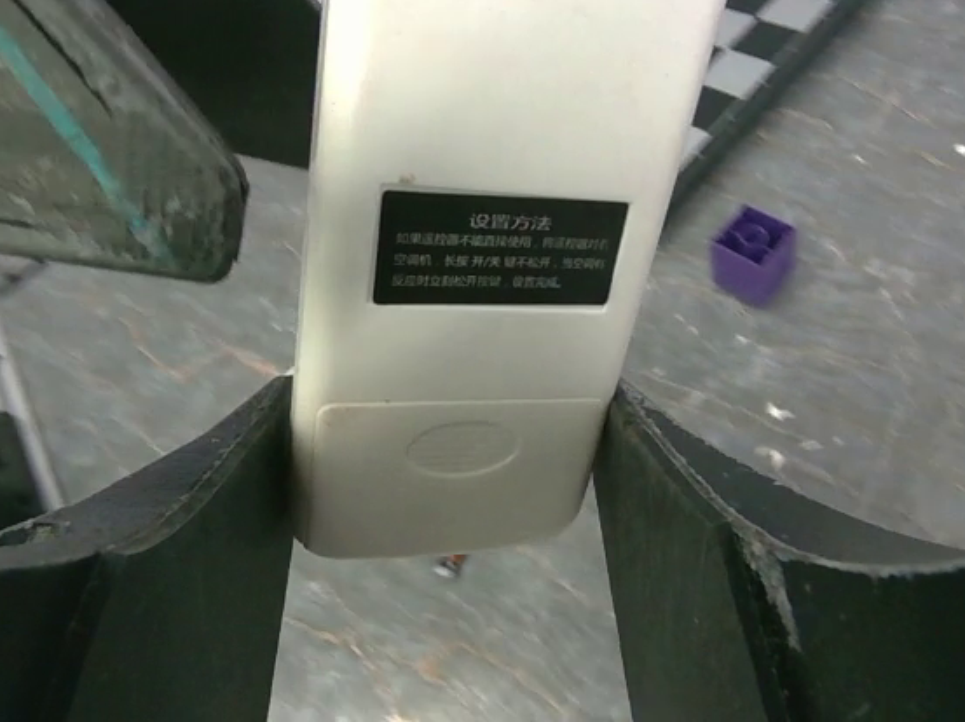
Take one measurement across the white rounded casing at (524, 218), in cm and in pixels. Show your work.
Real size ~ 5.1 cm
Opposite edges: (310, 201), (659, 230)
Apparent size = sqrt((659 - 310)**2 + (230 - 201)**2) = 350 px
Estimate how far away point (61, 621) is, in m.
0.055
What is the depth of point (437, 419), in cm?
11.8
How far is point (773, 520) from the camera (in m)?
0.079
